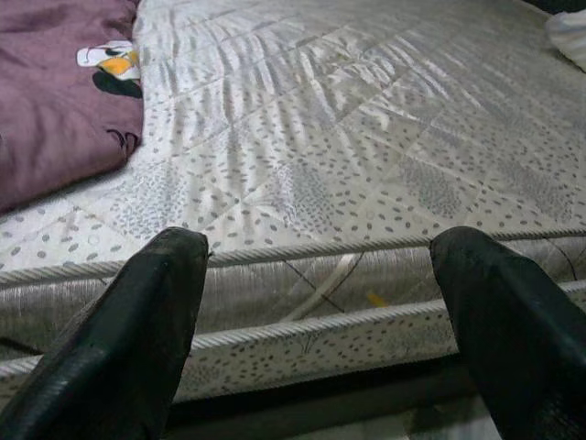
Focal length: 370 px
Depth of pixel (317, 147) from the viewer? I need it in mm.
about 447 mm
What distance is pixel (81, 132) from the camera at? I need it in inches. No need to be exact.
about 13 in
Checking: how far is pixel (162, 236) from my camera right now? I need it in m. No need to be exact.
about 0.09 m
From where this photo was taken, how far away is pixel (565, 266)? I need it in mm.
about 406 mm
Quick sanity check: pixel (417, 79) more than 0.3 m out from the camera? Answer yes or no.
yes
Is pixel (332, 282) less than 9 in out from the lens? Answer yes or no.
no
